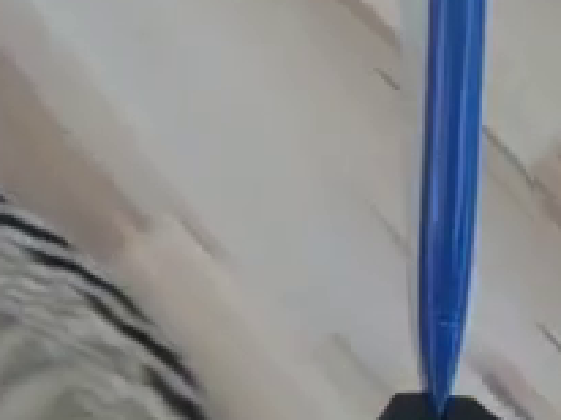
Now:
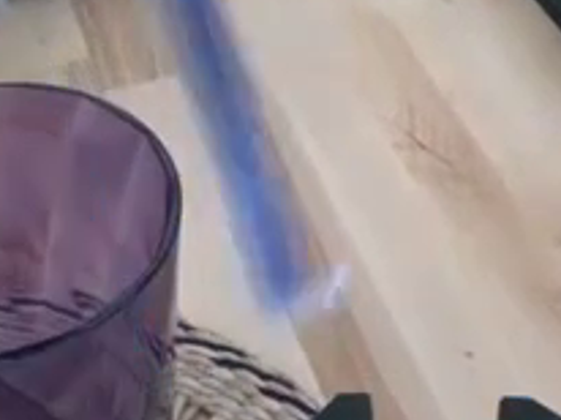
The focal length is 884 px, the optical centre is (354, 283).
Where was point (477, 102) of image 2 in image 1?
out of view
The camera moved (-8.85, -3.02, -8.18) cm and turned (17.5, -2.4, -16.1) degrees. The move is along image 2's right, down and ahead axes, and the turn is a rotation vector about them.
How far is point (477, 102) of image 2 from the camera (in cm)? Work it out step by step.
Same point in image 1: out of view, so can't triangulate
Estimated depth ≈ 47.7 cm
